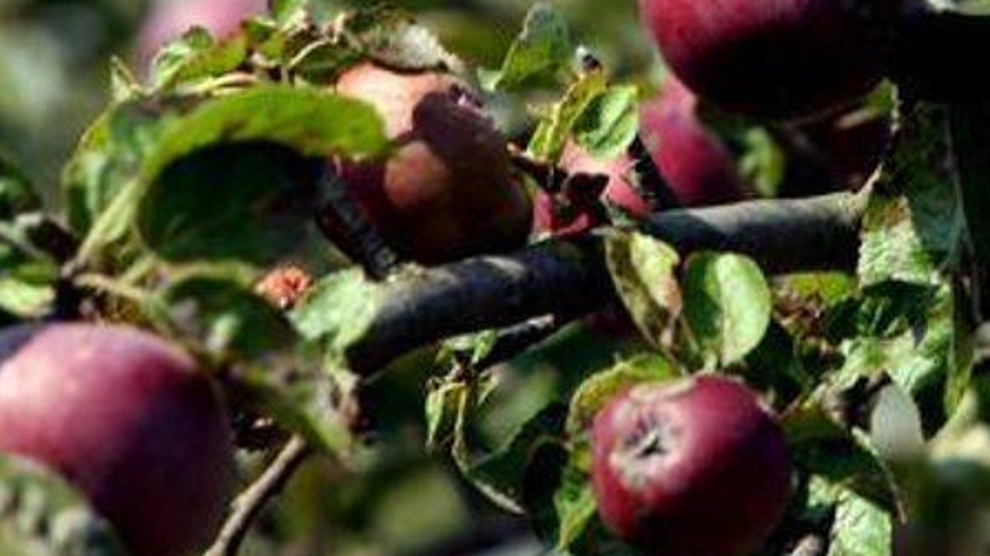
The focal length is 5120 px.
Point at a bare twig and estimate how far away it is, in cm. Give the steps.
Pixel: (588, 278)
Edge pixels: (344, 357), (858, 211)
Size in the image = sqrt((858 - 344)^2 + (357 - 211)^2) = 534 px
Real size: about 12.9 cm
Distance = focal length * real size / size in the image = 5120 * 12.9 / 534 = 123.7 cm
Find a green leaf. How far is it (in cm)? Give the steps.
Pixel: (193, 131)
Edge pixels: (71, 189), (368, 105)
Size in the image = sqrt((368 - 71)^2 + (189 - 105)^2) = 309 px
Real size: about 7.0 cm
Distance = focal length * real size / size in the image = 5120 * 7.0 / 309 = 116.0 cm
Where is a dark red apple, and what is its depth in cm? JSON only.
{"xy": [105, 428], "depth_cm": 111.8}
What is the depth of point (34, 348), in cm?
112.9
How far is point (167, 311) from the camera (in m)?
1.14
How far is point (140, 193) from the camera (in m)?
1.16
